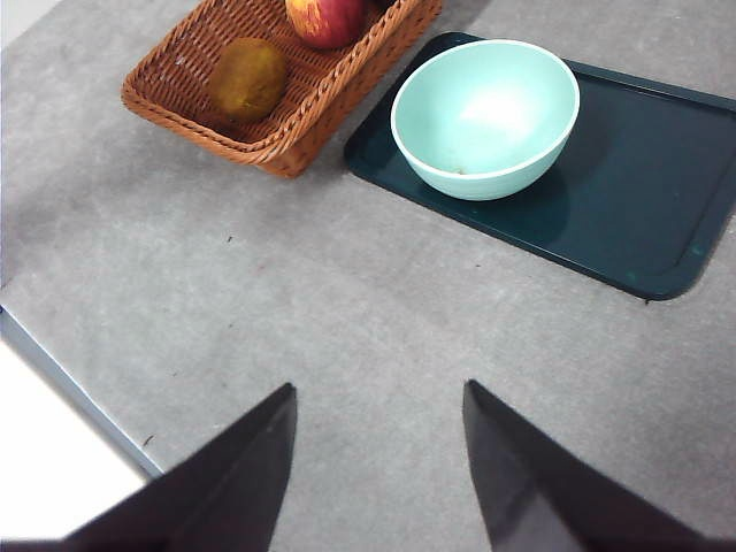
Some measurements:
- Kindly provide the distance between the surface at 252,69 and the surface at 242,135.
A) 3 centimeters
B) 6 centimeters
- B
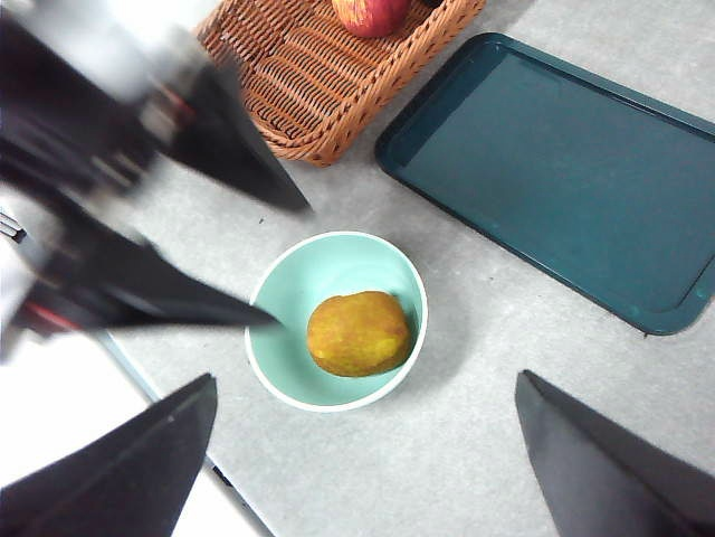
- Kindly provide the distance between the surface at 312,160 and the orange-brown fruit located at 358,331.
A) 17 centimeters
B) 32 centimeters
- A
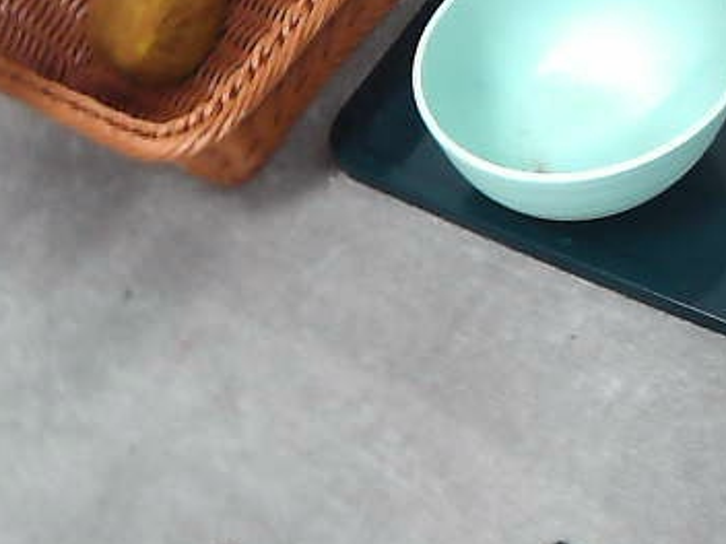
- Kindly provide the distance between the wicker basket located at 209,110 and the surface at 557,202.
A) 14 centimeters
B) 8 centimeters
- A
